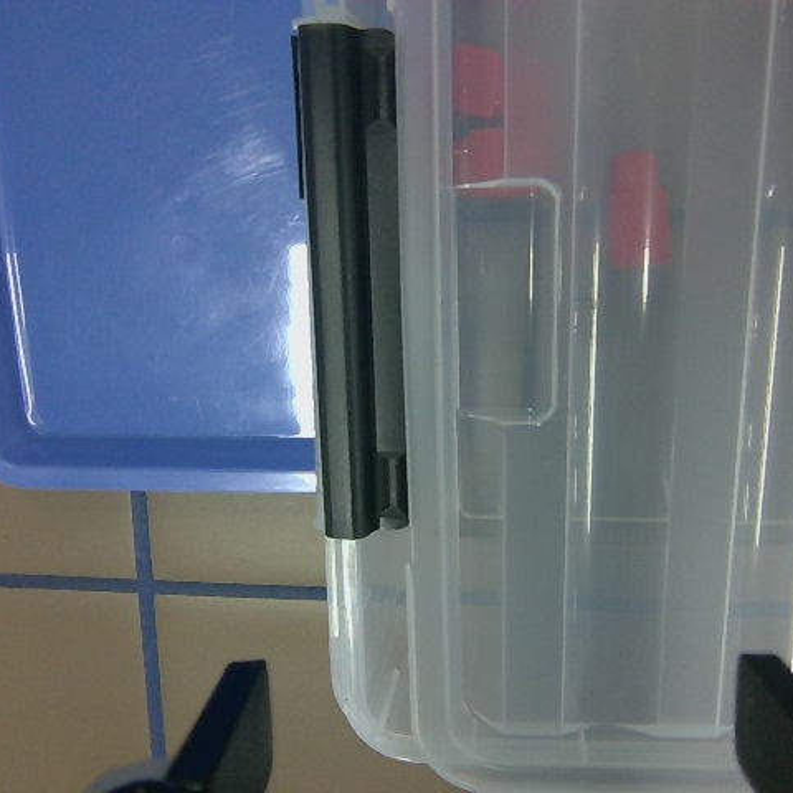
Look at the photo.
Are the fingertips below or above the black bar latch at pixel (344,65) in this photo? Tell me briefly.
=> In the photo, the fingertips are below the black bar latch at pixel (344,65).
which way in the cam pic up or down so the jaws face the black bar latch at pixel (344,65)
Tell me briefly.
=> Go up to aim at the black bar latch at pixel (344,65).
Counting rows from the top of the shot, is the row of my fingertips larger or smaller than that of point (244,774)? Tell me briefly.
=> The row number is smaller for the fingertips.
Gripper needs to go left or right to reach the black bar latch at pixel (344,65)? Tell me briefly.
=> Left, no doubt.
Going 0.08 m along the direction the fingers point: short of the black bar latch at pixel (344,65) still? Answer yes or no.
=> Yes.
